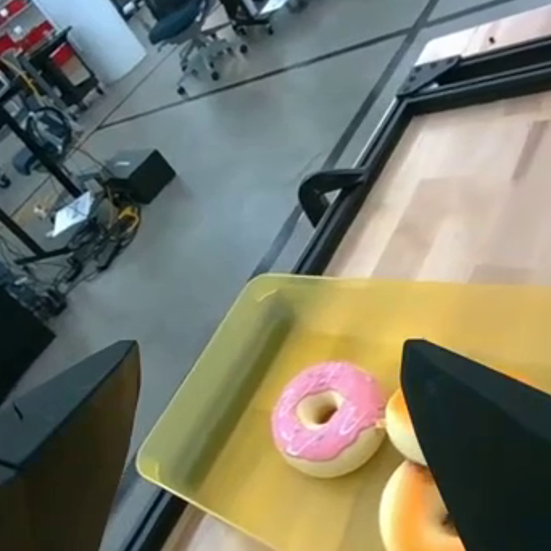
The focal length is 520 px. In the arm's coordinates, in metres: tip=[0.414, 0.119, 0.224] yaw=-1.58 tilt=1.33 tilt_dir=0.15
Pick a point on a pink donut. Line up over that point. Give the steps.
Pink donut: pixel (329, 416)
Going straight down, the gripper lands: below the picture
Error right in the picture ~ -0.068 m
Error up in the picture ~ 0.160 m
Picture right, in the arm's axes = (cos(yaw), sin(yaw)) = (cos(-1.58), sin(-1.58)) = (-0.009, -1.000)
Picture up, in the arm's axes = (-sin(yaw), cos(yaw)) = (1.000, -0.009)
Move = error right * picture right + error up * picture up = -0.068 * (-0.009, -1.000) + 0.160 * (1.000, -0.009) = (0.161, 0.067) m
Goal = tip + move = (0.414, 0.119) + (0.161, 0.067) = (0.575, 0.186) m
Distance to move = sqrt(0.161**2 + 0.067**2) = 0.174 m
Lined up before moving (within 0.02 m)? 0.174 >= 0.02, so no
